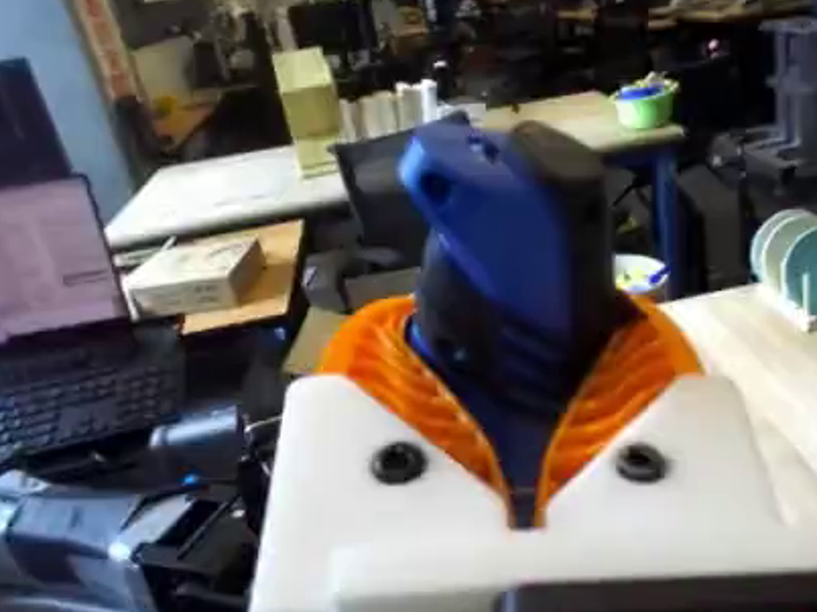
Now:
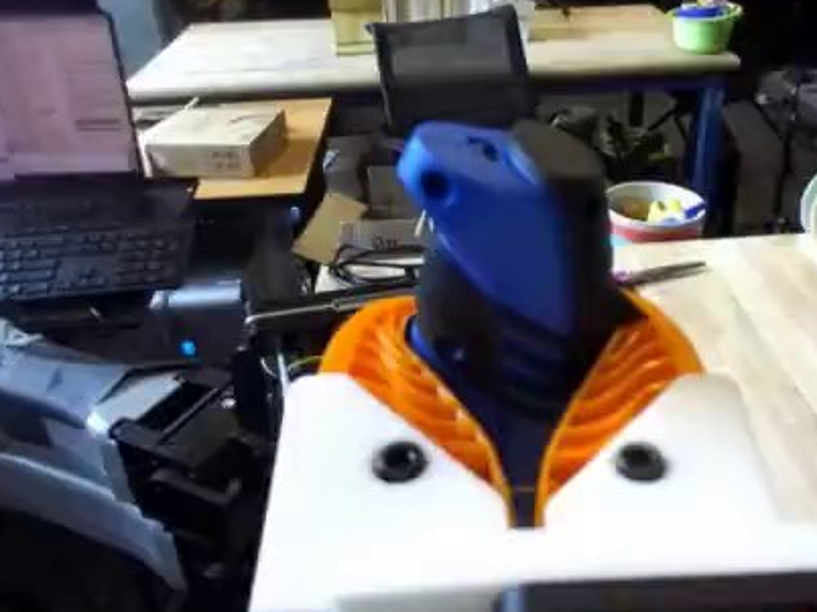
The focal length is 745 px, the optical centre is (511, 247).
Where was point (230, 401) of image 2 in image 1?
[239, 512]
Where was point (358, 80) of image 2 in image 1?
[326, 199]
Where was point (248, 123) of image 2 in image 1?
[226, 254]
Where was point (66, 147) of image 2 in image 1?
[54, 303]
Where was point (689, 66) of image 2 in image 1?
[637, 142]
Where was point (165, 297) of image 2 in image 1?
[164, 433]
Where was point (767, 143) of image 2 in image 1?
[726, 201]
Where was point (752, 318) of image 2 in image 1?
[724, 368]
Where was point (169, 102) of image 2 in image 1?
[147, 245]
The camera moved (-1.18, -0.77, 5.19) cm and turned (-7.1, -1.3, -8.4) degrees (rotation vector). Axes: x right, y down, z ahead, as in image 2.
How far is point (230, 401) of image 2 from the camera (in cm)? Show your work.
Match in image 1: (239, 512)
Lens distortion: small
Without the rotation = (239, 512) rotated by (7.1, 1.3, 8.4) degrees = (239, 371)
Shift in y = 371 − 401 = -30 px
Pixels from centre = 371 − 247 = 124 px
Depth = (focal length × move down − pixels from centre × move ahead) / shift = (745 × (-0.77) − 124 × 5.19) / (-30) = (-573.65 − 643.56) / (-30) = -1217.21 / (-30) = 40.6 cm
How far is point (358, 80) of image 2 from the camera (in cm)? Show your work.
Match in image 1: (326, 199)
Lens distortion: small
Without the rotation = (326, 199) rotated by (7.1, 1.3, 8.4) degrees = (357, 80)
Shift in x = 357 − 358 = -1 px, too small to triangulate
Depth ≈ 174.7 cm
